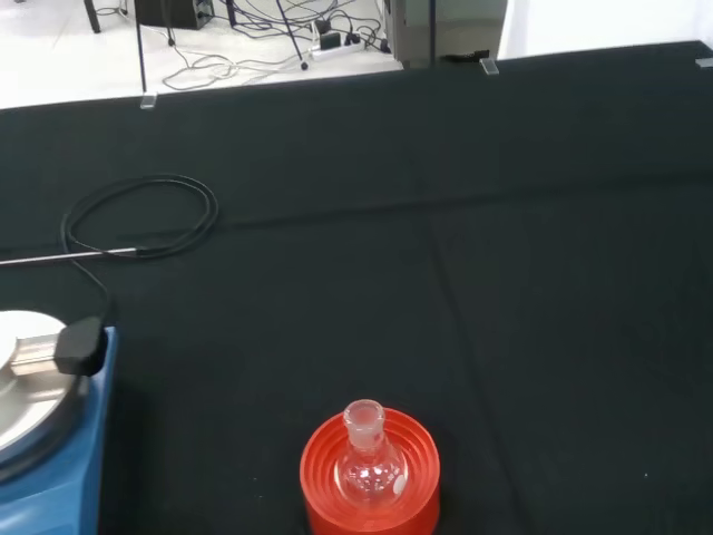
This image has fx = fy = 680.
pixel (630, 346) camera depth (centimetres):
59.1
pixel (597, 99) vs pixel (694, 405) farther:
pixel (597, 99)
camera range to pixel (9, 247) (centimetres):
73.5
camera-nearest of pixel (647, 118) and pixel (160, 330):
pixel (160, 330)
range to pixel (234, 167) (centimetres):
83.2
